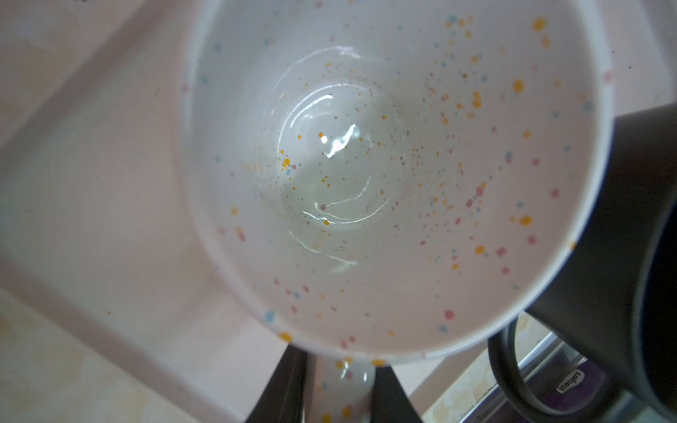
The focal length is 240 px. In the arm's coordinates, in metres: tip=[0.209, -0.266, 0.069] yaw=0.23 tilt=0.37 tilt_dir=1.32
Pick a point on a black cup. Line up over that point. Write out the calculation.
Black cup: pixel (607, 304)
Going straight down, the gripper lands at: (334, 341)
Offset right in the image ≈ 0.071 m
Offset up in the image ≈ 0.028 m
Image right, in the arm's axes = (cos(yaw), sin(yaw)) = (cos(0.23), sin(0.23)) = (0.974, 0.228)
Image up, in the arm's axes = (-sin(yaw), cos(yaw)) = (-0.228, 0.974)
Move = offset right × image right + offset up × image up = 0.071 × (0.974, 0.228) + 0.028 × (-0.228, 0.974) = (0.063, 0.043) m
Target = tip + move = (0.209, -0.266) + (0.063, 0.043) = (0.272, -0.223) m
Distance to move = √(0.063² + 0.043²) = 0.076 m
Lined up already (within 0.02 m)? 0.076 ≥ 0.02, so no
